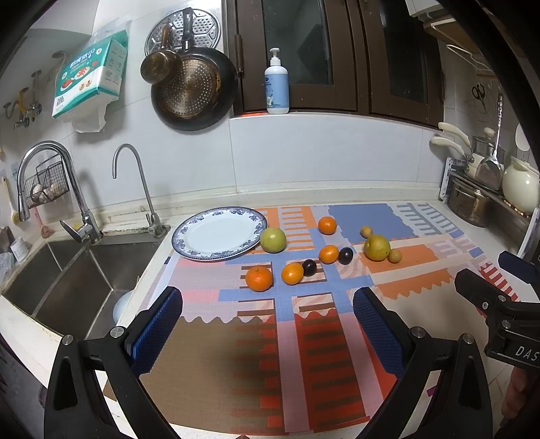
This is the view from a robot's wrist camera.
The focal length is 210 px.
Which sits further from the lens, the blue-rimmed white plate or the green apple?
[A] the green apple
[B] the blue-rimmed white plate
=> [B] the blue-rimmed white plate
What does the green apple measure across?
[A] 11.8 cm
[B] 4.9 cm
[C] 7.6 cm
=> [B] 4.9 cm
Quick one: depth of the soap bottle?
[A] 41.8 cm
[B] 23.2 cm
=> [A] 41.8 cm
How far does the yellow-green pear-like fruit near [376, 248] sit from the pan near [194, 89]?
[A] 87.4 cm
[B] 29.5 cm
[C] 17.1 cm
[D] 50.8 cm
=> [D] 50.8 cm
